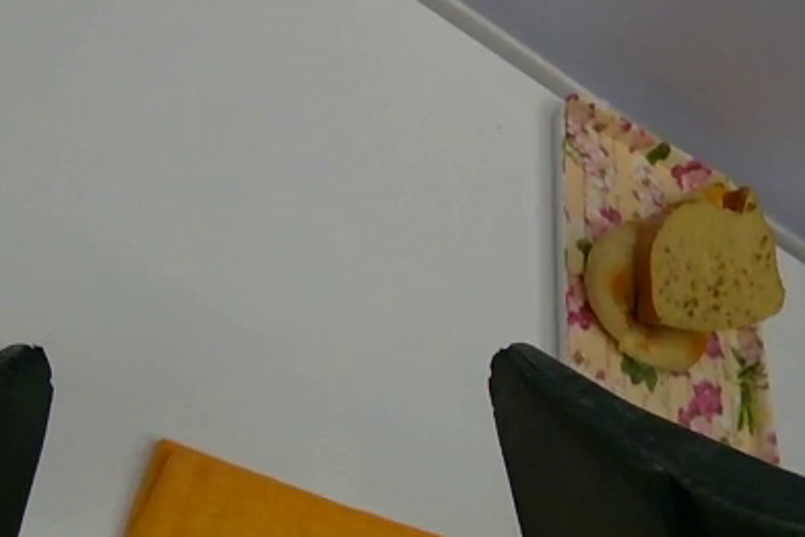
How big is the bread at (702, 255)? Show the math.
Physical size: about 8.6 cm
Endpoints: (693, 199), (714, 329)
Size in pixels = sqrt((714 - 693)^2 + (329 - 199)^2) = 132 px
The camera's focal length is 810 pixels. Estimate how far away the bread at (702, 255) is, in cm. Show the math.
Distance = focal length * physical size / size in pixels = 810 * 8.6 / 132 = 52.8 cm
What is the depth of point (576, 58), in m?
0.638
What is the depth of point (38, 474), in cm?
33.8
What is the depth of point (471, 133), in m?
0.554
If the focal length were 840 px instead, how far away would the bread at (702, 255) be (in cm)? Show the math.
Distance = focal length * physical size / size in pixels = 840 * 8.6 / 132 = 54.7 cm
